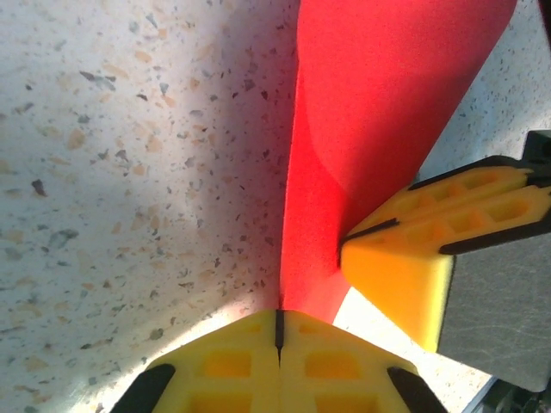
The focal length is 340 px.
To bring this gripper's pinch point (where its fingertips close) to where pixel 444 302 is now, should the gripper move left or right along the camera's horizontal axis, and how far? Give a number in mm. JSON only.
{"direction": "right", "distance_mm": 47}

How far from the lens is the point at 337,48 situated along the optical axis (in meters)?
0.102

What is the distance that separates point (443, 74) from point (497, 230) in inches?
2.93

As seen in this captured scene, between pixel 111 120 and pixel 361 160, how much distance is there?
0.081 m

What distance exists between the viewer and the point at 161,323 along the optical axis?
9.2 centimetres

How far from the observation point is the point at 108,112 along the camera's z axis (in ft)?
0.242

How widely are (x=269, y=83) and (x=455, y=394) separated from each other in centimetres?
25.0

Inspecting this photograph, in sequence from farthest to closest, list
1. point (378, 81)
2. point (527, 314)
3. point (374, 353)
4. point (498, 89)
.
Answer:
point (498, 89) → point (378, 81) → point (527, 314) → point (374, 353)

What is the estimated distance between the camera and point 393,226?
4.54 inches

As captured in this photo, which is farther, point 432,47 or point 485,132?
point 485,132

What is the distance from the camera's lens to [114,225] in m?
0.080

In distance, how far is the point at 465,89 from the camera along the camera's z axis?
0.146 m

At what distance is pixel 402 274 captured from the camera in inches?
3.95

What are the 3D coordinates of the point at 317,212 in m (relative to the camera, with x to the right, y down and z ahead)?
(0.013, 0.002, 0.108)

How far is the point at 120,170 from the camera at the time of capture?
78 mm

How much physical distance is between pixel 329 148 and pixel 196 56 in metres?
0.049

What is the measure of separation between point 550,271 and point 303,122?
0.076 m

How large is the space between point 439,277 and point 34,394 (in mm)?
105

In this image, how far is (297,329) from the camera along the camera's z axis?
3.05 inches

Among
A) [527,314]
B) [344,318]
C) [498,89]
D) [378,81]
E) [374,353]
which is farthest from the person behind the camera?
[498,89]

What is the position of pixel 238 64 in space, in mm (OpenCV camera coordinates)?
(-10, -38, 89)

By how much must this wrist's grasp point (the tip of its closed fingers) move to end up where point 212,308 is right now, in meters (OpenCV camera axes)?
(-0.020, -0.003, 0.008)

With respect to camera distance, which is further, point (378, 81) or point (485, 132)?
point (485, 132)

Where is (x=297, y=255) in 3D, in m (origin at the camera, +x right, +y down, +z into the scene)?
(0.007, 0.015, 0.106)

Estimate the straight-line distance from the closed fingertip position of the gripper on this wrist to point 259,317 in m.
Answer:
0.012

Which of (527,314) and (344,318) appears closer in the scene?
(527,314)

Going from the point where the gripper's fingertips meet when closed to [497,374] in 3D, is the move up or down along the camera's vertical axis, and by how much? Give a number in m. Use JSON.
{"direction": "down", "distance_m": 0.017}
